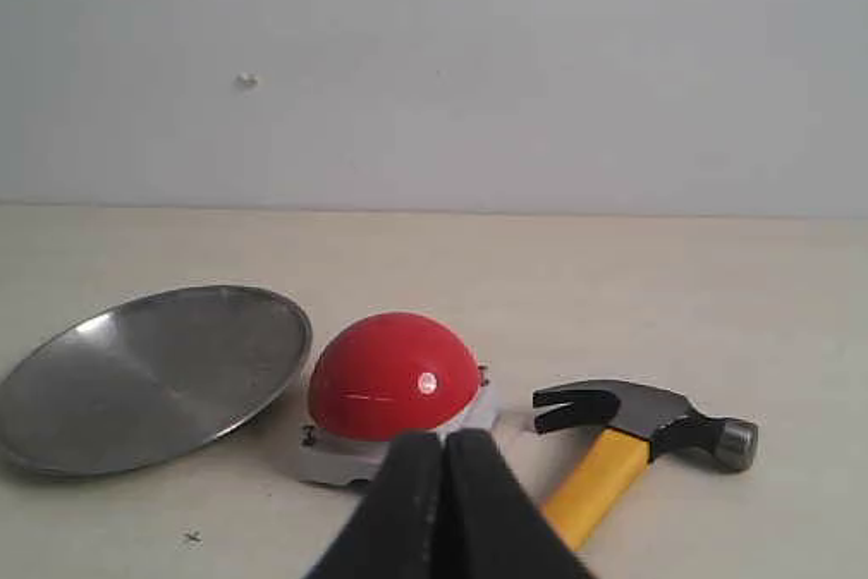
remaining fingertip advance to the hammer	10.5 in
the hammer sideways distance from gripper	4.3 in to the right
